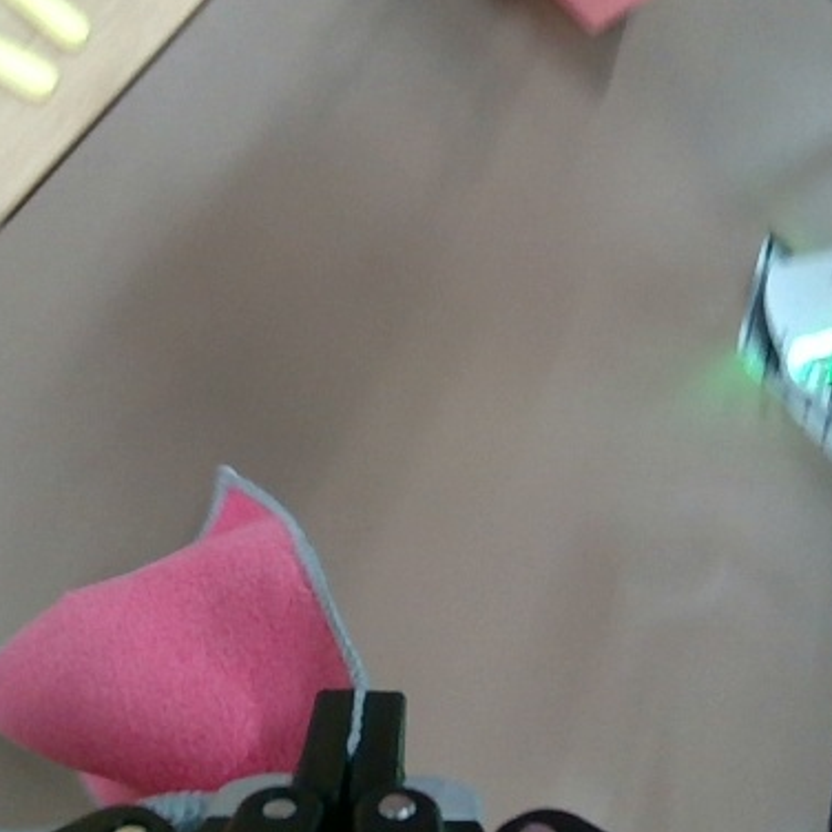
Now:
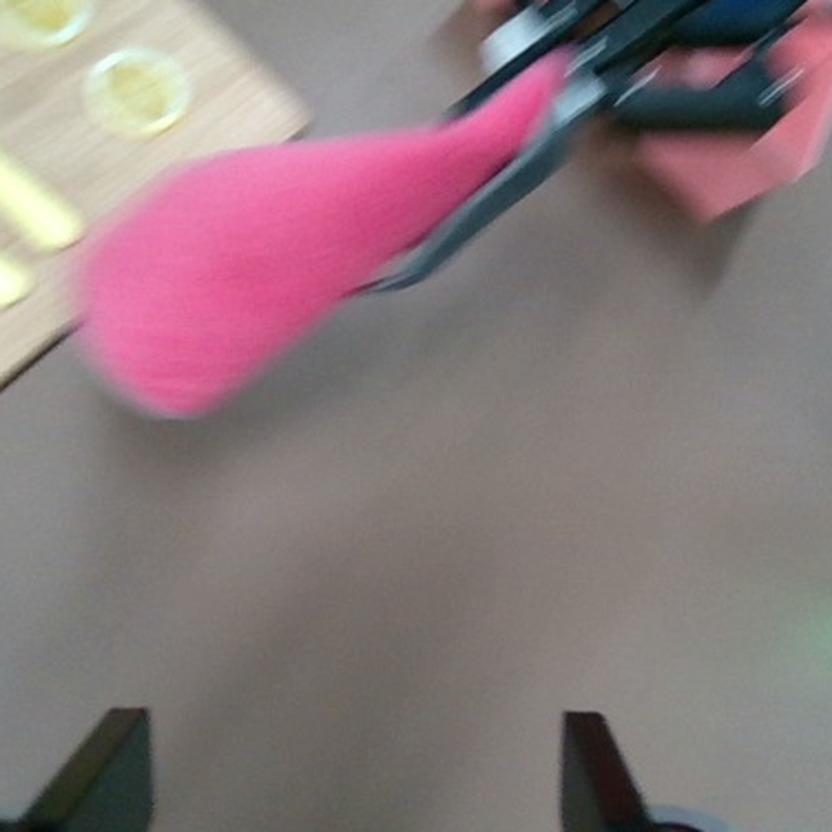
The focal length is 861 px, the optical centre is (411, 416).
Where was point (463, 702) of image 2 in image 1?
[462, 425]
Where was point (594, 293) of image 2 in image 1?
[513, 92]
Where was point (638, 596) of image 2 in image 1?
[579, 341]
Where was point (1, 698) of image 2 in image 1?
[108, 432]
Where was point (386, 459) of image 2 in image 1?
[372, 232]
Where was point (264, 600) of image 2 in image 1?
[298, 348]
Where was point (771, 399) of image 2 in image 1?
[658, 183]
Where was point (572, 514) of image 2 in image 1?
[521, 277]
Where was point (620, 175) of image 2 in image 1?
out of view
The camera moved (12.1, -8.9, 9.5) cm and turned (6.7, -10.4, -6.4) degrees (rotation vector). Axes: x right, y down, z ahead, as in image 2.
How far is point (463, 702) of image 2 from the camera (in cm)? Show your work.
Same point in image 1: (462, 425)
Lens distortion: small
Corrected for the turn = (462, 425) rotated by (-6.7, 10.4, 6.4) degrees = (616, 543)
Disparity in y = 543 - 702 = -159 px
Pixels from centre = 543 - 416 = 127 px
Depth = (focal length * move down - pixels from centre * move ahead) / disparity = (861 * (-8.9) - 127 * 9.5) / (-159) = (-7662.9 - 1206.5) / (-159) = -8869.4 / (-159) = 55.8 cm
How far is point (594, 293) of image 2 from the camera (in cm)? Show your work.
Same point in image 1: (513, 92)
Lens distortion: small
Corrected for the turn = (513, 92) rotated by (-6.7, 10.4, 6.4) degrees = (701, 214)
Disparity in x = 701 - 594 = 107 px
Pixels from centre = 701 - 411 = 290 px
Depth = (focal length * move right - pixels from centre * move ahead) / disparity = (861 * 12.1 - 290 * 9.5) / 107 = (10418.1 - 2755) / 107 = 7663.1 / 107 = 71.6 cm
